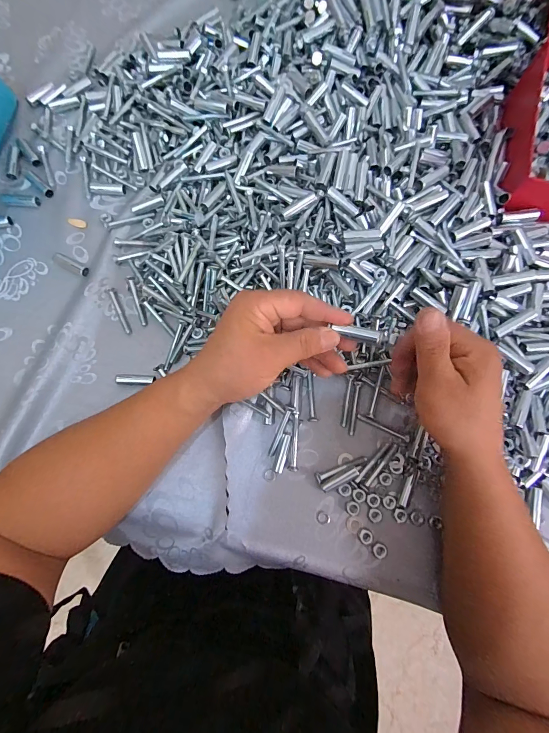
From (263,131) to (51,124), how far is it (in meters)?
0.267

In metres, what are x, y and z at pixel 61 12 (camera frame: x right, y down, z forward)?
(-0.291, -0.484, 0.460)

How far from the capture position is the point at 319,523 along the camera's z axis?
0.331 meters

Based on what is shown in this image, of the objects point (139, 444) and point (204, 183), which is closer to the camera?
point (139, 444)

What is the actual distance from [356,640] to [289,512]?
0.291 metres

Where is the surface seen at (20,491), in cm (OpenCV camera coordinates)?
(-19.6, 9.6, 25.9)

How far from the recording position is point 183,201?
384mm

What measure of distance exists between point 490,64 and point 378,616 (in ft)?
4.242

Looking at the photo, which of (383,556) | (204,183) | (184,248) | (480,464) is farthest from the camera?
(204,183)

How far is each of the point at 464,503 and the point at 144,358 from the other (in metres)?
0.329

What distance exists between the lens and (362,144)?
1.271 feet

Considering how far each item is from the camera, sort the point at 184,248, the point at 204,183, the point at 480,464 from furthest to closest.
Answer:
the point at 204,183, the point at 184,248, the point at 480,464

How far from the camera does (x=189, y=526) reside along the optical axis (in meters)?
0.330

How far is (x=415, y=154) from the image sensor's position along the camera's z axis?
0.362 metres

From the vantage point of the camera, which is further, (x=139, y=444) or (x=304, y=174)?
(x=304, y=174)

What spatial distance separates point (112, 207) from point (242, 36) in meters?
0.291

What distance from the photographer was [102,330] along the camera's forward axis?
0.367 metres

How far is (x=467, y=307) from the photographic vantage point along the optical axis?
33.9 centimetres

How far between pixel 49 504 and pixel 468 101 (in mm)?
615

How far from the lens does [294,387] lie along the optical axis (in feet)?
1.145

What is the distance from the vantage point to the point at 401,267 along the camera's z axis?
1.148ft

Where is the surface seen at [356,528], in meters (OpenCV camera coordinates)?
(0.081, 0.159, 0.330)

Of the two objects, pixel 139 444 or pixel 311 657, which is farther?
pixel 311 657
